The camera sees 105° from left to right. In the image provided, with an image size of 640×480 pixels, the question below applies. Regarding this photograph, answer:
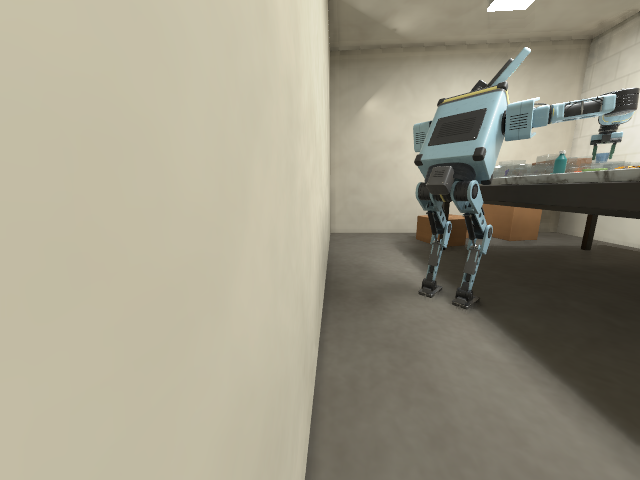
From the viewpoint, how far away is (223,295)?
0.161 m

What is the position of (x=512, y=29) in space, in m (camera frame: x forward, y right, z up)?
(3.016, 2.379, 2.601)

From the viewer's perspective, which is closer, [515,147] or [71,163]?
[71,163]

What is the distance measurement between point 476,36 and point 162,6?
4.470 m

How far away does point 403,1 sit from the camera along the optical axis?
2542 mm

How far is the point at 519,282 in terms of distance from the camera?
5.950ft

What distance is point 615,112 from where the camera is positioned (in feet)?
3.511

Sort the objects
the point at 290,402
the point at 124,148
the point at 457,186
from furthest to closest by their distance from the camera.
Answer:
1. the point at 457,186
2. the point at 290,402
3. the point at 124,148

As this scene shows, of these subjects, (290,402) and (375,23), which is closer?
(290,402)

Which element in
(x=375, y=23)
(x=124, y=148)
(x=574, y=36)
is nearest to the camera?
(x=124, y=148)

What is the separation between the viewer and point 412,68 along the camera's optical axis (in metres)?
3.413

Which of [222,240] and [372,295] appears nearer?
[222,240]

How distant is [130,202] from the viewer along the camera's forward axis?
0.287 feet

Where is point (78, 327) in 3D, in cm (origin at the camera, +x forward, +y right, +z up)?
(7.0, -6.9, -2.5)

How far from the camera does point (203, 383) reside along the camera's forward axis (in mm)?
136

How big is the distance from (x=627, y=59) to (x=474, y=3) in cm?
198.5

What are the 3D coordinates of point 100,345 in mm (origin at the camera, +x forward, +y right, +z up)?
(76, -69, -33)

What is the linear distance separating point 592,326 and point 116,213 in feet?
6.241

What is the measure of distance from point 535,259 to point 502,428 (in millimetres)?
2311

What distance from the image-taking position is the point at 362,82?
11.437ft

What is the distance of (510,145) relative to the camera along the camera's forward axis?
3.538 m

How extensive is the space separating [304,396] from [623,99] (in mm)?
1721

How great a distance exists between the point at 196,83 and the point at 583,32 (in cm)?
518.3
